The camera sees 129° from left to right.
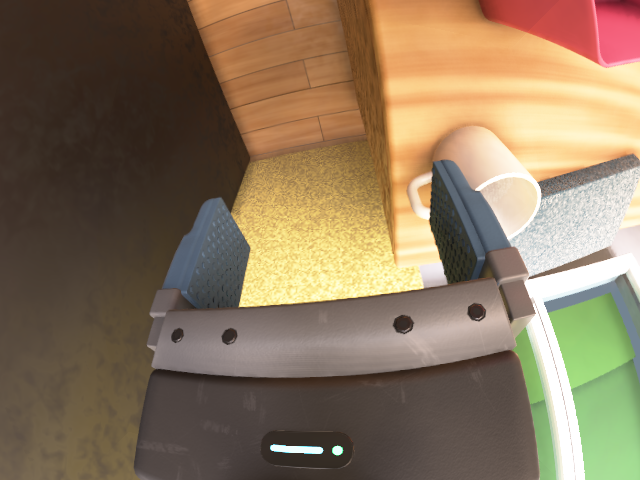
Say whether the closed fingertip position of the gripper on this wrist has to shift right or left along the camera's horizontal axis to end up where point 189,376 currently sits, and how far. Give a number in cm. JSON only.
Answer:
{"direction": "left", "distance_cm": 3.8}

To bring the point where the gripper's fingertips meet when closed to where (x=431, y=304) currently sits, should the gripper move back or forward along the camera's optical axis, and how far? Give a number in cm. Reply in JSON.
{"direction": "back", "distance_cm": 6.9}

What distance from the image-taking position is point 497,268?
0.224ft

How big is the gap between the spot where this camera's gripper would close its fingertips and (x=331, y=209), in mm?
663

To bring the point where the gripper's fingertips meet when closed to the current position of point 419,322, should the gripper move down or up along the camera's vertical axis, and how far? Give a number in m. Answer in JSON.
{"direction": "down", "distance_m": 0.033}

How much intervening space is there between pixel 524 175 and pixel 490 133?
74 millimetres

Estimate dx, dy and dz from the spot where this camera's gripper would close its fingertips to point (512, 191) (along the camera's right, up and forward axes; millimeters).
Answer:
(198, 37, 118)

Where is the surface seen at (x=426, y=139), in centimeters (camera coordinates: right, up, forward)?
(11.0, 10.4, 26.6)

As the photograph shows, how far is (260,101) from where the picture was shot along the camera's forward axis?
3.007 ft

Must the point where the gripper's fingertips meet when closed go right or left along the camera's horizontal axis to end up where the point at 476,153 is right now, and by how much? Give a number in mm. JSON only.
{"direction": "right", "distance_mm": 134}

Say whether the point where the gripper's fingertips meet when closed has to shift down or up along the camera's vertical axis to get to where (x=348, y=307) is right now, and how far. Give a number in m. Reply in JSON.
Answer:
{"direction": "down", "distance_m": 0.031}

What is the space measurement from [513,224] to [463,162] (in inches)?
3.50

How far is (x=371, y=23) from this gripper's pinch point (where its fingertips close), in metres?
0.185

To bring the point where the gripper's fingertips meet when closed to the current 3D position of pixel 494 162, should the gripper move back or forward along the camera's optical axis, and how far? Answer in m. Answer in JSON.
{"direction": "forward", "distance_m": 0.069}

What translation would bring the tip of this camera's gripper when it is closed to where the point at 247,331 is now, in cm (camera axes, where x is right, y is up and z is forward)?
(-2.3, -3.8, -6.3)

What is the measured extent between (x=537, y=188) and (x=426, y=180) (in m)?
0.114

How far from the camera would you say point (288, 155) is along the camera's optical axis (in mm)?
1047

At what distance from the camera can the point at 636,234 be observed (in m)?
0.648

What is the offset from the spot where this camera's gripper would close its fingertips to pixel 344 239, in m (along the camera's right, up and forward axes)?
(0.057, -0.013, 0.575)

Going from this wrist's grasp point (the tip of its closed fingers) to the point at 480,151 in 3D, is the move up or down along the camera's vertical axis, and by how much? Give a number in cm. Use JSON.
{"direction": "up", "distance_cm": 6.4}
